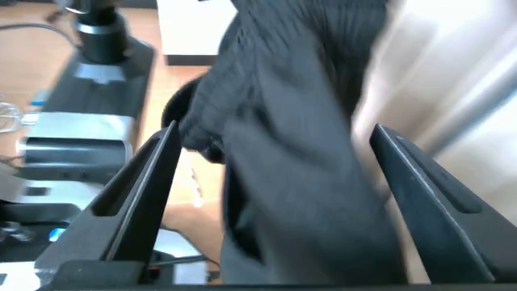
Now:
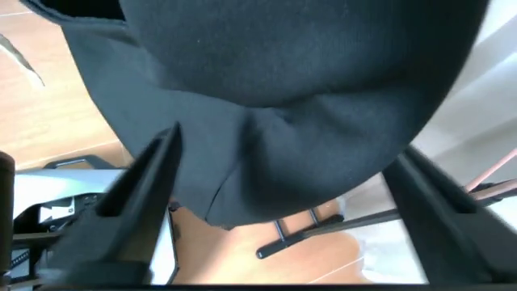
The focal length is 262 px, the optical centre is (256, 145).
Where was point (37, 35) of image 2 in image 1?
hidden
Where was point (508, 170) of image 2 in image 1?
out of view
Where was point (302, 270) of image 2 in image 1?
out of view
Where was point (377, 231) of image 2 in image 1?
out of view
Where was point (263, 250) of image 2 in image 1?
out of view
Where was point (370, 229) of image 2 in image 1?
out of view
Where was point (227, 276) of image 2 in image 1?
out of view
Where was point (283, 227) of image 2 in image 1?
out of view
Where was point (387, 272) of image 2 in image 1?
out of view
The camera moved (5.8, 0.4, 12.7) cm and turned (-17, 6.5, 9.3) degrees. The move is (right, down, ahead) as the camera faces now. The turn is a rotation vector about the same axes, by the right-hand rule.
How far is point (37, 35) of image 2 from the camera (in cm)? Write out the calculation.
Match in image 1: hidden, so can't triangulate
Depth by eye ≈ 119.2 cm
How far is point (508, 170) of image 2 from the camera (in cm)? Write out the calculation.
Match in image 1: out of view, so can't triangulate
Depth by eye ≈ 48.0 cm
